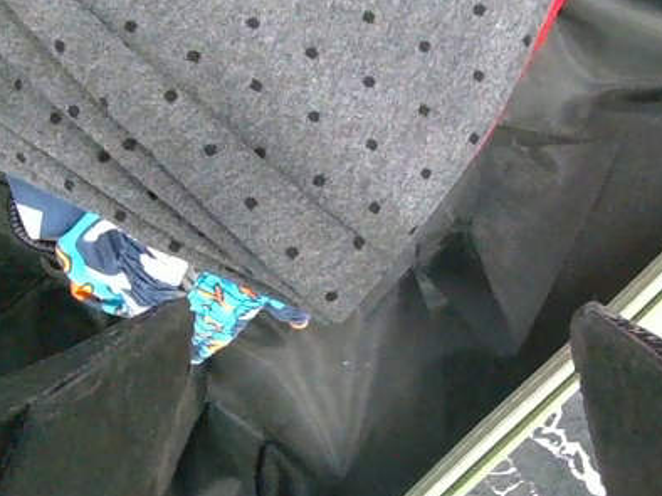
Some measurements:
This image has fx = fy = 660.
Based on this photo, what's the distance between pixel (111, 276) and pixel (299, 474)? Use cm. Approximately 14.4 cm
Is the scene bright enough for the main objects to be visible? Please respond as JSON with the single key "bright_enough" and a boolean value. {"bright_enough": true}
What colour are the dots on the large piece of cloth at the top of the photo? The dots on the cloth are black.
From the viewpoint of this shot, is the dotted grey cloth seen at (286, 41) under 40 cm away? Yep
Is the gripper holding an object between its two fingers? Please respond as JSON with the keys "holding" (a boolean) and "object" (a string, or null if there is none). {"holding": false, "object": null}
Work out how far pixel (299, 474) is from the camera's viewpoint. Use cm. Approximately 34.2 cm
